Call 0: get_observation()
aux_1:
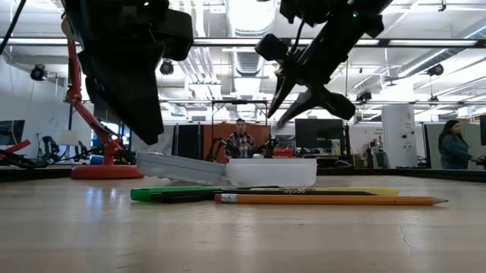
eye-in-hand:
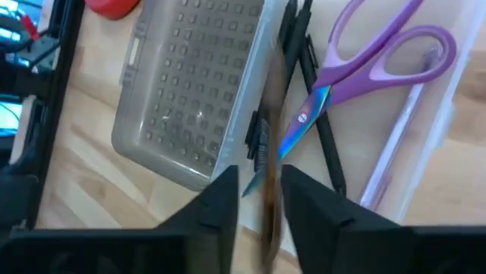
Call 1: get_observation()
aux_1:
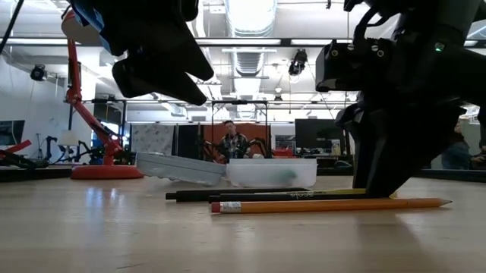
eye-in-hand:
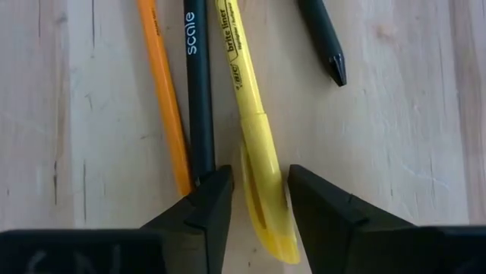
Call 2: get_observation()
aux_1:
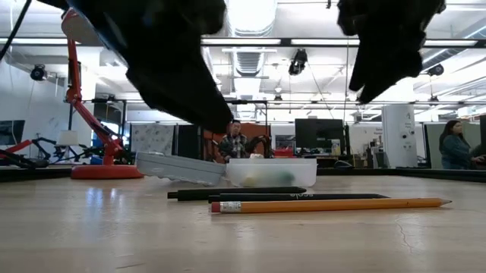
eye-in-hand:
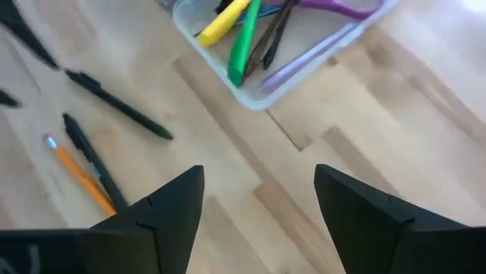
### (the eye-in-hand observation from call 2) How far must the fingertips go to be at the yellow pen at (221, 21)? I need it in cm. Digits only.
18.2

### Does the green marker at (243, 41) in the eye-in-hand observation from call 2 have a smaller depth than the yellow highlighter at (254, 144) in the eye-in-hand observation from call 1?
No.

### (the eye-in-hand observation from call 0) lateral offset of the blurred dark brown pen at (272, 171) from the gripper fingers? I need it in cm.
1.4 right

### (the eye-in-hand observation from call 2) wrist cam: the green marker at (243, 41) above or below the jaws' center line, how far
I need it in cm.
5.8 up

